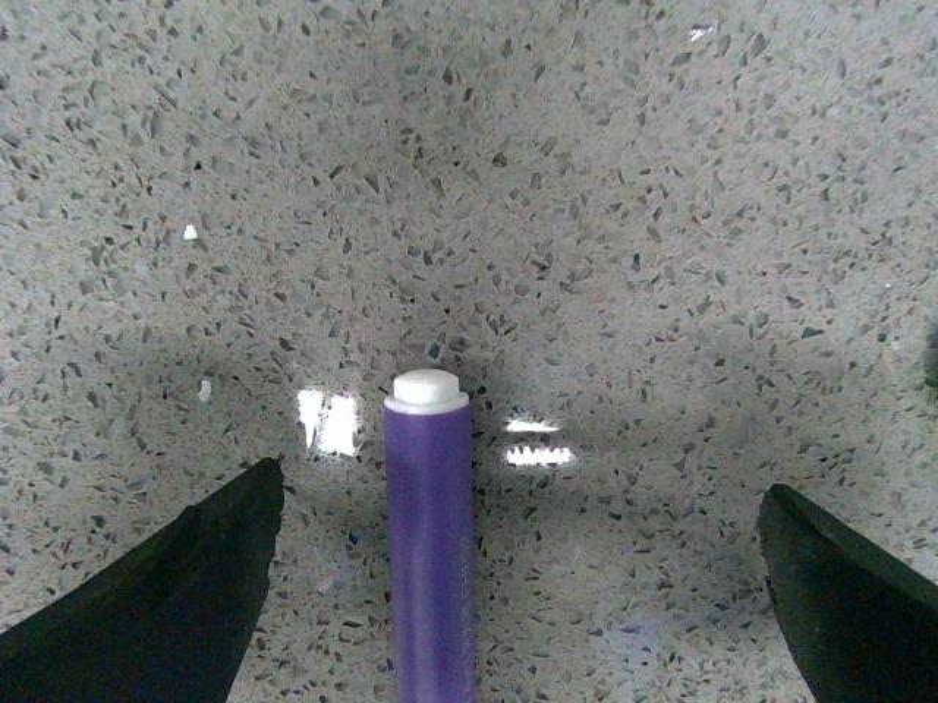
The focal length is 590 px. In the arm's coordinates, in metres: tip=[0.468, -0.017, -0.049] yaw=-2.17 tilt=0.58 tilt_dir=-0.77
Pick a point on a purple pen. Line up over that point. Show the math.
Purple pen: at (428, 416)
Spot straight below the gripper: (503, 469)
Error right in the picture ≈ -0.016 m
Error up in the picture ≈ 0.011 m
Picture right, in the arm's axes = (cos(yaw), sin(yaw)) = (cos(-2.17), sin(-2.17)) = (-0.564, -0.826)
Picture up, in the arm's axes = (-sin(yaw), cos(yaw)) = (0.826, -0.564)
Move = error right · picture right + error up · picture up = -0.016 · (-0.564, -0.826) + 0.011 · (0.826, -0.564) = (0.018, 0.007) m
New position = tip + move = (0.468, -0.017) + (0.018, 0.007) = (0.486, -0.010) m
Distance to move = √(0.018² + 0.007²) = 0.019 m
Already lined up (within 0.02 m)? 0.019 < 0.02, so yes
